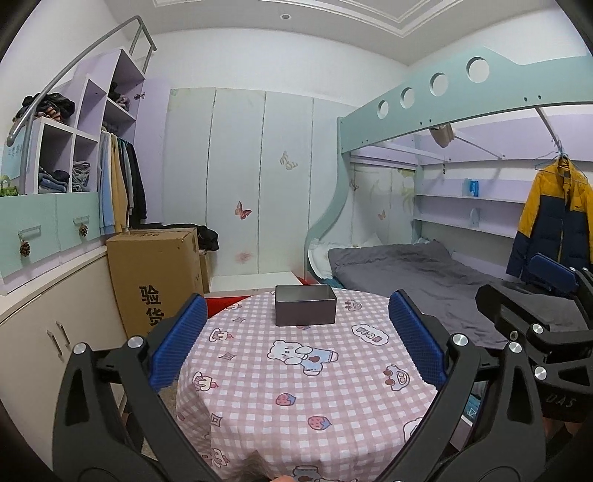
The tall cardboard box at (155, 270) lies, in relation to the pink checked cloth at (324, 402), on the left side of it in the image.
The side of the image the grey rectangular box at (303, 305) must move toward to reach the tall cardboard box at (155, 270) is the left.
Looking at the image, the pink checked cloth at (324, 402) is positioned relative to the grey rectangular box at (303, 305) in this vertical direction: down.
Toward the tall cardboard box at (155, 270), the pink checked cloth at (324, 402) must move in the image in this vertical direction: up.
